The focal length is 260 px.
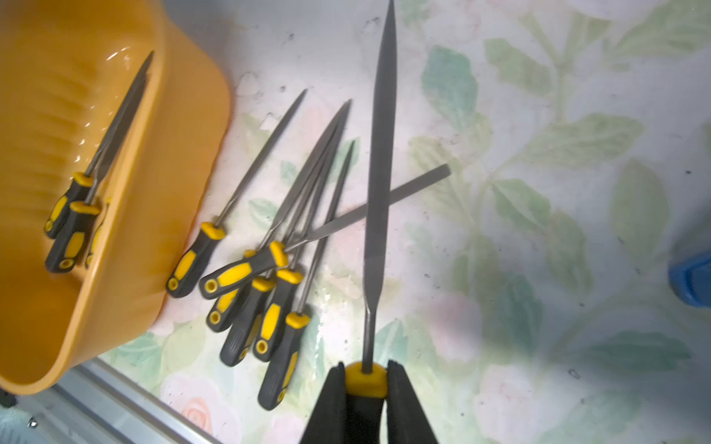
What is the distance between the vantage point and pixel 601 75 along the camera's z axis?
5.73 inches

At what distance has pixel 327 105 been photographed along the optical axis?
0.609ft

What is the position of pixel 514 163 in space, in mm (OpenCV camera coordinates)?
(95, -32, 155)

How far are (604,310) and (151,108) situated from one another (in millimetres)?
265

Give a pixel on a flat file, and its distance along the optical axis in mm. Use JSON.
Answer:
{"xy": [419, 182], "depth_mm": 168}

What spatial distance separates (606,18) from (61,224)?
411mm

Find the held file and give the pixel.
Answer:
(376, 188)

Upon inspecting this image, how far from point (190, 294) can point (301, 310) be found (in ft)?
0.329

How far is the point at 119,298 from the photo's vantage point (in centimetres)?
16.7

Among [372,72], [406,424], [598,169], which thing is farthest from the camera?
[372,72]

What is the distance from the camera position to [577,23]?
149 mm

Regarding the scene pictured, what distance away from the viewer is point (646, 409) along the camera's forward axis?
5.34 inches

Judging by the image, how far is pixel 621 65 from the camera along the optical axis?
5.65 inches

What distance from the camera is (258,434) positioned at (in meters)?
0.191

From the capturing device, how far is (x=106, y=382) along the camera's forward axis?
228 mm

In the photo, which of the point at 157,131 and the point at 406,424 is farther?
the point at 157,131

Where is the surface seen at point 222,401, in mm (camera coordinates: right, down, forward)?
(-102, 128, 199)

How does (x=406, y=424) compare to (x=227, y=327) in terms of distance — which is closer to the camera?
(x=406, y=424)

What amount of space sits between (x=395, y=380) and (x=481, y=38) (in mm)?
185
